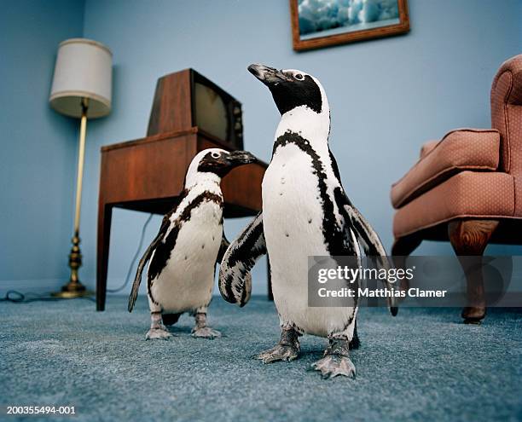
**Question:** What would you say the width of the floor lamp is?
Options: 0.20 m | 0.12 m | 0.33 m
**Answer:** 0.33 m

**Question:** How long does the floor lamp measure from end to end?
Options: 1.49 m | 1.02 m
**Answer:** 1.49 m

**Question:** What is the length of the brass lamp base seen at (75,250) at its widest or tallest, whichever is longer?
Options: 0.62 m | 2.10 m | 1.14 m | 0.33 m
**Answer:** 1.14 m

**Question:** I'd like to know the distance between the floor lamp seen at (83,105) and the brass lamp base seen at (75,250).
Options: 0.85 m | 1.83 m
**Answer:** 0.85 m

